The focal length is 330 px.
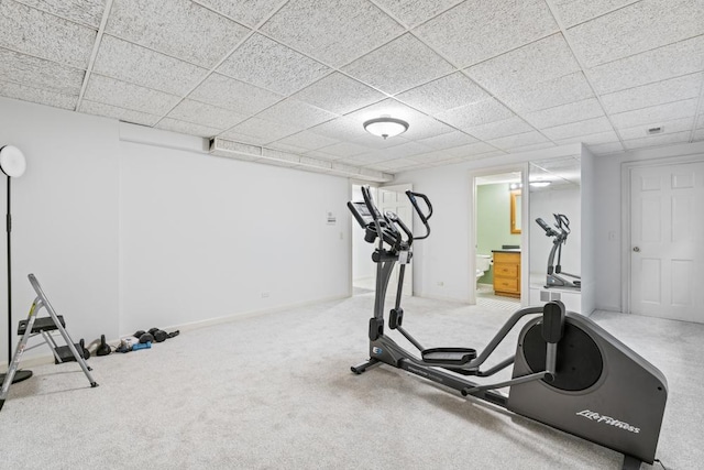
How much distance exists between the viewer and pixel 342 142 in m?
4.31

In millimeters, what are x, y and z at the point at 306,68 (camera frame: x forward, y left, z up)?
(2377, 324, 1180)

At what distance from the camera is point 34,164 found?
3.05m

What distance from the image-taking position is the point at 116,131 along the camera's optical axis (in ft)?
11.4

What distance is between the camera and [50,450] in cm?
184

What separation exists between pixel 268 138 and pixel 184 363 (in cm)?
266

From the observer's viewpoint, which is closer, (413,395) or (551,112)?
(413,395)

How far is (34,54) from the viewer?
2186 mm

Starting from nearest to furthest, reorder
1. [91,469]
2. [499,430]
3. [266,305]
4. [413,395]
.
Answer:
[91,469] → [499,430] → [413,395] → [266,305]

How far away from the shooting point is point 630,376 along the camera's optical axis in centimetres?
171

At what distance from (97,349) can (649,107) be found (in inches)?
225

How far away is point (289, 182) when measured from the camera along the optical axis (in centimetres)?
531

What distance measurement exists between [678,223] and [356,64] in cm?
503

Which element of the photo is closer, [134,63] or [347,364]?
[134,63]

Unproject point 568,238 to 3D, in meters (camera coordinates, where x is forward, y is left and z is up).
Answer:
(4.63, -2.99, -0.05)

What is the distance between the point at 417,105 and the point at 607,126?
2.30 m

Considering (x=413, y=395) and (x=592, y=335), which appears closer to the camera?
(x=592, y=335)

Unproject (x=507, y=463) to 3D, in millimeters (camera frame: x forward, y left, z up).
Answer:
(1719, -800, -1176)

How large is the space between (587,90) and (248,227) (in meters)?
4.12

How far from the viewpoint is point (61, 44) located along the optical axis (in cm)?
207

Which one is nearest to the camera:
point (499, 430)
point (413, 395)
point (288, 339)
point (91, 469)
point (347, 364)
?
point (91, 469)

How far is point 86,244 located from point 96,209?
364 mm

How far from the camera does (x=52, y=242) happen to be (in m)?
3.14
